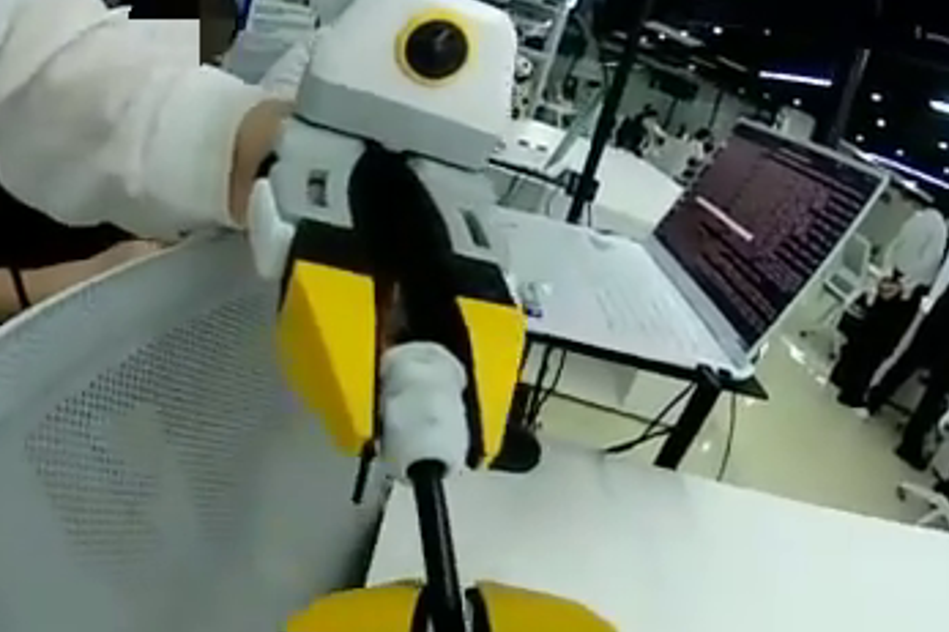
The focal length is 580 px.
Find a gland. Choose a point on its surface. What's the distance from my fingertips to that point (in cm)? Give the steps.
Where the fingertips would meet: at (478, 593), depth ~ 12.5 cm
Gland: at (411, 409), depth ~ 12.7 cm
Ahead = object depth - fingertip depth = 12.7 - 12.5 = 0.2 cm
Right of the fingertips ~ -1.5 cm
Down from the fingertips ~ -4.4 cm
Straight-line distance = sqrt(ahead**2 + right**2 + down**2) = sqrt(0.2**2 + (-1.5)**2 + (-4.4)**2) = 4.7 cm
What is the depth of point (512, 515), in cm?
49.0
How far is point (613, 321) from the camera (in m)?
0.56
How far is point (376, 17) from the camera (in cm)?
17.8
